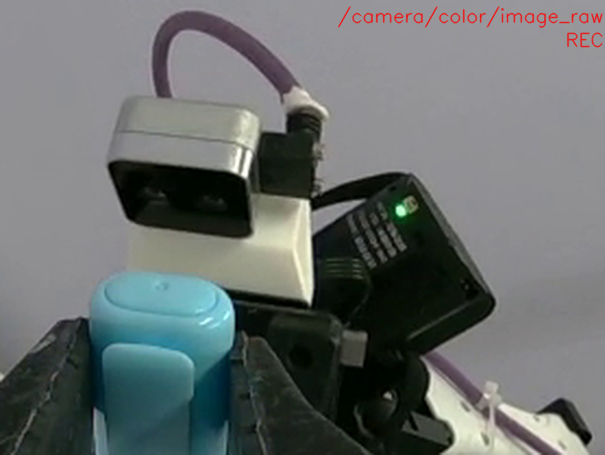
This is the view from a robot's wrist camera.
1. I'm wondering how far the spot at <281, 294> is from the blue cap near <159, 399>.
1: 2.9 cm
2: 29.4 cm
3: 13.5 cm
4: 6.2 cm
3: 13.5 cm
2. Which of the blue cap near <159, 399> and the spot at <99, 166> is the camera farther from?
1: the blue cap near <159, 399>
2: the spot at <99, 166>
2: the spot at <99, 166>
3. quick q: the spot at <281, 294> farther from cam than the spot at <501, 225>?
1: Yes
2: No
2: No
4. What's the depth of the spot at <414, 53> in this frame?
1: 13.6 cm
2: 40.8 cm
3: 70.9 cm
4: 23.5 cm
3: 70.9 cm
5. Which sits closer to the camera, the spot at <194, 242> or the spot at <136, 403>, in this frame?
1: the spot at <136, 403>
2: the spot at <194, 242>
1: the spot at <136, 403>
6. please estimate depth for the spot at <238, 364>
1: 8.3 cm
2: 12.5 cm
2: 12.5 cm
